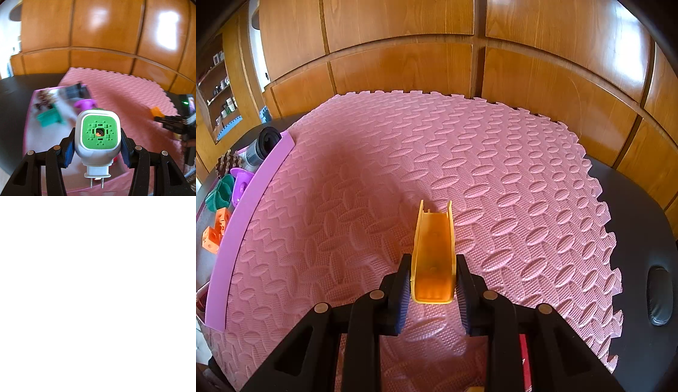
[request] What is the direct line distance between the point at (488,235) and the point at (407,266)? (in cm)
[reply] 7.1 centimeters
[request] What is the direct line distance between the point at (349,270) and the point at (338,250)? (in cm)
[reply] 2.0 centimeters
[request] What is the direct line distance between the point at (562,276) and the point at (507,292)? (in cm)
[reply] 5.4 centimeters
[request] the depth at the point at (349,270)? (in cm)
[reply] 12.4 centimeters
[request] depth from camera for the point at (338,250)
(in cm)
[reply] 13.3 centimeters
